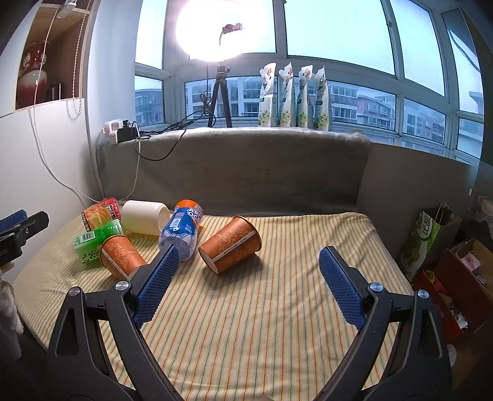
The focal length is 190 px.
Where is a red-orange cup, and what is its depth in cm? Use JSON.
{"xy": [237, 241], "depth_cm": 27.7}
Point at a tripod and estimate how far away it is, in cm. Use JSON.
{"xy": [223, 70], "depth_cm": 47.1}
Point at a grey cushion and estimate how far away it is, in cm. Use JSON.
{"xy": [249, 171], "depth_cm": 45.9}
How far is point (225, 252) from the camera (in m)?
0.266
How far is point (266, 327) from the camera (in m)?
0.189
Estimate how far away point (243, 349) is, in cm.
16.1
